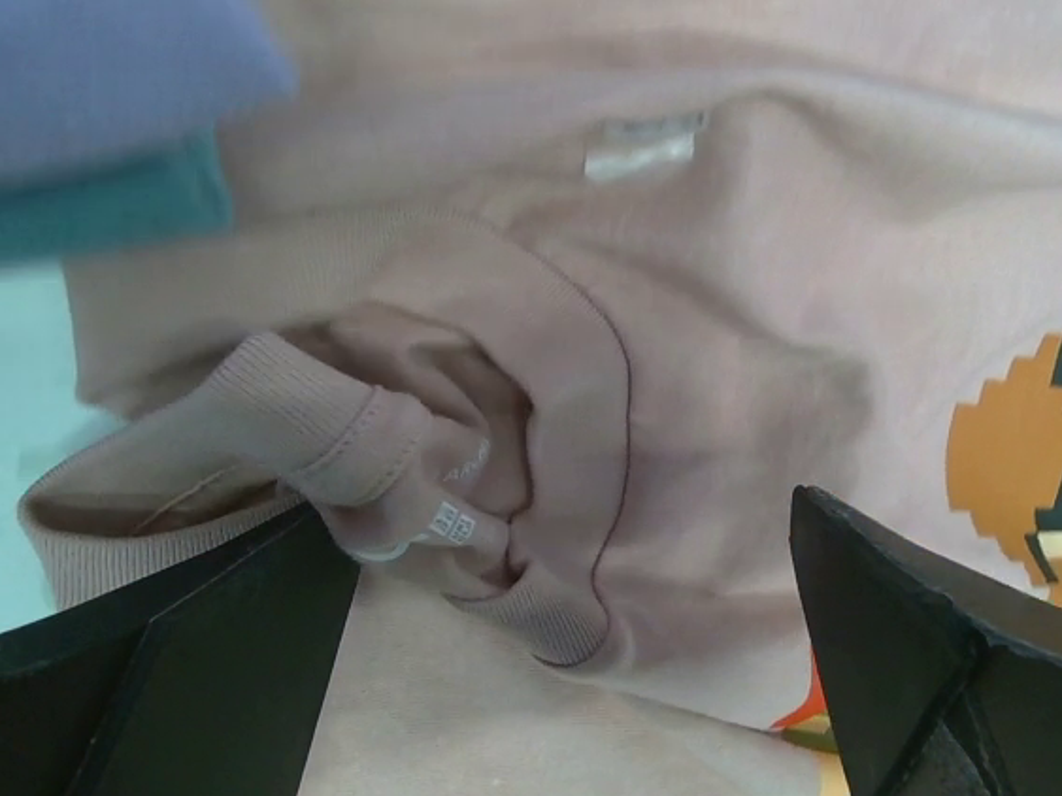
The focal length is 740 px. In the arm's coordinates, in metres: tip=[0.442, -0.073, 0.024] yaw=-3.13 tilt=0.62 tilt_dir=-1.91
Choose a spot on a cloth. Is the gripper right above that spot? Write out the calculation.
Cloth: pixel (134, 44)
Going straight down, the gripper lands at: (571, 497)
Error right in the picture ≈ -0.051 m
Error up in the picture ≈ 0.075 m
Picture right, in the arm's axes = (cos(yaw), sin(yaw)) = (cos(-3.13), sin(-3.13)) = (-1.000, -0.012)
Picture up, in the arm's axes = (-sin(yaw), cos(yaw)) = (0.012, -1.000)
Move = error right × picture right + error up × picture up = -0.051 × (-1.000, -0.012) + 0.075 × (0.012, -1.000) = (0.052, -0.074) m
Target = tip + move = (0.442, -0.073) + (0.052, -0.074) = (0.494, -0.147) m
Length of the move = √(0.052² + (-0.074)²) = 0.090 m
Lined up (within 0.02 m)? 0.090 ≥ 0.02, so no
